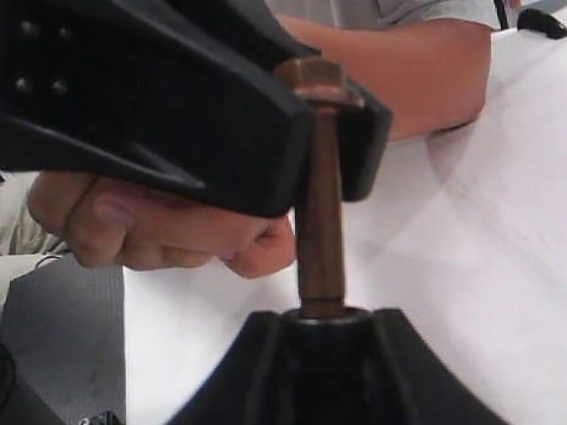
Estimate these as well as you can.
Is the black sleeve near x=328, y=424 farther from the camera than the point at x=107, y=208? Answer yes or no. No.
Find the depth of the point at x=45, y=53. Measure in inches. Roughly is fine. Approximately 5 inches.
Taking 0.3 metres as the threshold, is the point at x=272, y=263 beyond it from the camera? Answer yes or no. No.
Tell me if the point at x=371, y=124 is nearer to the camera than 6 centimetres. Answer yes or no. No.
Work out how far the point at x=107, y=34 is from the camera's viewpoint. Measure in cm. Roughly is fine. Approximately 13 centimetres.
